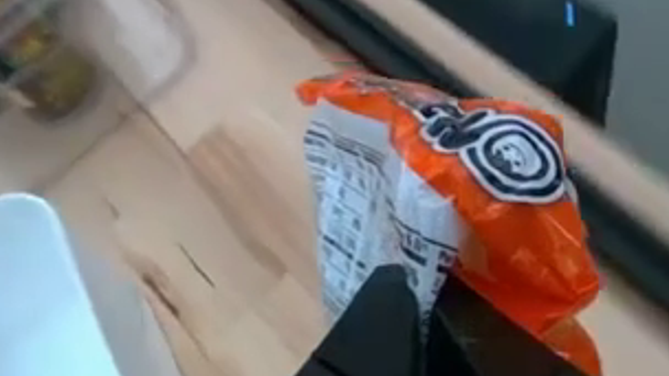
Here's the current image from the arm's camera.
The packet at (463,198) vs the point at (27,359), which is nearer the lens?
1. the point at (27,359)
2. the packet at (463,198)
2.
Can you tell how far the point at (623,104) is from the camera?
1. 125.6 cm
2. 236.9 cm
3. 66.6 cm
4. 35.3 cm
1.
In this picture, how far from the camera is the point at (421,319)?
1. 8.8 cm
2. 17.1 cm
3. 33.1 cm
1.
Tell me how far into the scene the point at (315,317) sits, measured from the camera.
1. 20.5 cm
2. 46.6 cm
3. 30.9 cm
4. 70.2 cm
3.
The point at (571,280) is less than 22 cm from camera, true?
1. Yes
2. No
1.
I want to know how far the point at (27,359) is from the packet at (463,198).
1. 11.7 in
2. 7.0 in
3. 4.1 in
1.
